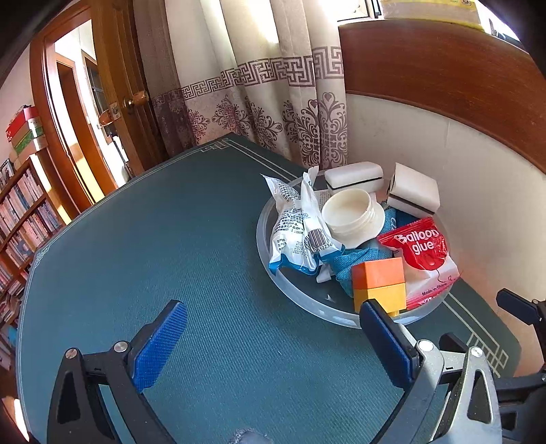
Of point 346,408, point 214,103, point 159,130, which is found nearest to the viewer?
point 346,408

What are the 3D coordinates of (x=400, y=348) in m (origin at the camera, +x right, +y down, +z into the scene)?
(0.050, 0.043, 0.065)

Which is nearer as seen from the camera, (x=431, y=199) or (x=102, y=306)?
(x=431, y=199)

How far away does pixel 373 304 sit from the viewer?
0.320 feet

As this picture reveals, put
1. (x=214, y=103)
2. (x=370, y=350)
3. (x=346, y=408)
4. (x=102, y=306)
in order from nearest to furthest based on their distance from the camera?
(x=346, y=408) < (x=370, y=350) < (x=102, y=306) < (x=214, y=103)

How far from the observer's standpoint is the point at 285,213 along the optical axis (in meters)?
0.18

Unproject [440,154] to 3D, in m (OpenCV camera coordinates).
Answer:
(0.198, -0.102, 0.178)

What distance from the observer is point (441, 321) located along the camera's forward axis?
0.15 m

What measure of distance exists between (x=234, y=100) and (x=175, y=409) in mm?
583

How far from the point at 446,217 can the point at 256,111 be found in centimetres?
37.5

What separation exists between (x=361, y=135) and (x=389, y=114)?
65mm

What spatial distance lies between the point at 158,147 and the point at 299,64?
29.49 inches

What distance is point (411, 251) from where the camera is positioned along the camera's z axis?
0.14 meters

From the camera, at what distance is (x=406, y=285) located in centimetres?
14.2

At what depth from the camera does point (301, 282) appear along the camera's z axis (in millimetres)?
205

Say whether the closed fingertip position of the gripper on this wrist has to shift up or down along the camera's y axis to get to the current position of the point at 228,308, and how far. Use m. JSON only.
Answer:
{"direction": "down", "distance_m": 0.033}

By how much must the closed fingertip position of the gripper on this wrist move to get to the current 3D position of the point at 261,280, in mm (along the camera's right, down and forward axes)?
(-13, 7, 86)

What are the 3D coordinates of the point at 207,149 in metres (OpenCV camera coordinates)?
(-0.180, -0.245, 0.506)

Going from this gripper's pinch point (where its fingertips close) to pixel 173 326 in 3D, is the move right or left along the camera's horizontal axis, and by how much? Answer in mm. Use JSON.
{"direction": "left", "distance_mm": 52}

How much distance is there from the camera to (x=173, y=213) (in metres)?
0.33

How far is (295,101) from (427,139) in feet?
0.65

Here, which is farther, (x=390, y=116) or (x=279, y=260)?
(x=390, y=116)

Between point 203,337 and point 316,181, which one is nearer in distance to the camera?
point 203,337

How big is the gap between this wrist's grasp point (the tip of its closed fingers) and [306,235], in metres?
0.06

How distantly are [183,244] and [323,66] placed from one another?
310 millimetres

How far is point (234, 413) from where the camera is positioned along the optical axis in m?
0.13

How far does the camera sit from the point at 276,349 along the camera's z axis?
0.17m
